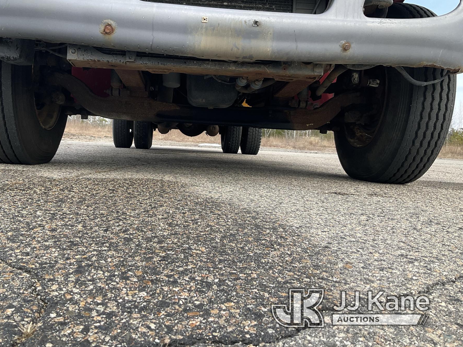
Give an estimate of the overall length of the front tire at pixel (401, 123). 0.93 metres.
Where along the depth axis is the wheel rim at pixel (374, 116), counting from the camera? 2.44 metres.
